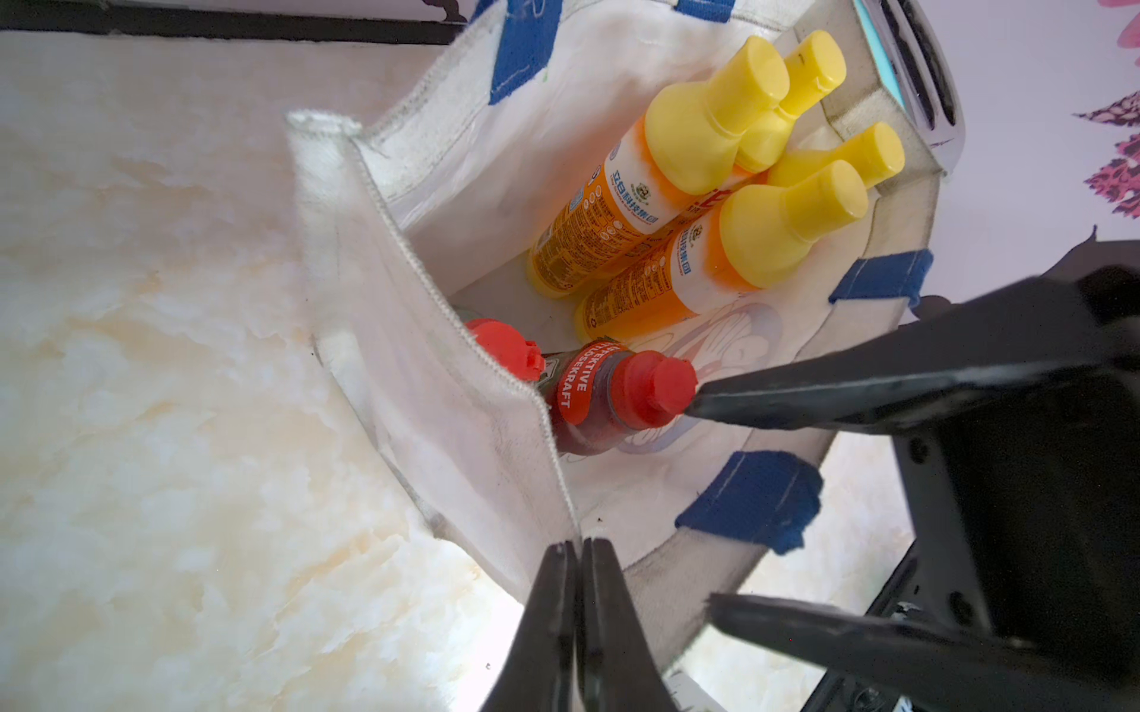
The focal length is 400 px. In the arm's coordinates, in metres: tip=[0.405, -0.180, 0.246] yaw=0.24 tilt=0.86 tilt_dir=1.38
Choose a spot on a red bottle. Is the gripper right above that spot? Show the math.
Red bottle: at (611, 391)
Going straight down, the gripper lands at: (574, 566)
Gap right in the picture ≈ 0.043 m
Gap up in the picture ≈ 0.051 m
Picture right, in the arm's axes = (cos(yaw), sin(yaw)) = (cos(0.24), sin(0.24)) = (0.971, 0.238)
Picture up, in the arm's axes = (-sin(yaw), cos(yaw)) = (-0.238, 0.971)
Move = gap right × picture right + gap up × picture up = 0.043 × (0.971, 0.238) + 0.051 × (-0.238, 0.971) = (0.030, 0.060) m
Goal = tip + move = (0.405, -0.180) + (0.030, 0.060) = (0.435, -0.120) m
Distance to move = √(0.030² + 0.060²) = 0.067 m
Lined up (within 0.02 m)? 0.067 ≥ 0.02, so no
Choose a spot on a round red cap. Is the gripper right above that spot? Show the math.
Round red cap: at (655, 379)
Going straight down, the gripper lands at: (574, 566)
Gap right in the picture ≈ 0.050 m
Gap up in the picture ≈ 0.053 m
Picture right, in the arm's axes = (cos(yaw), sin(yaw)) = (cos(0.24), sin(0.24)) = (0.971, 0.238)
Picture up, in the arm's axes = (-sin(yaw), cos(yaw)) = (-0.238, 0.971)
Move = gap right × picture right + gap up × picture up = 0.050 × (0.971, 0.238) + 0.053 × (-0.238, 0.971) = (0.036, 0.063) m
Goal = tip + move = (0.405, -0.180) + (0.036, 0.063) = (0.441, -0.117) m
Distance to move = √(0.036² + 0.063²) = 0.073 m
Lined up (within 0.02 m)? 0.073 ≥ 0.02, so no
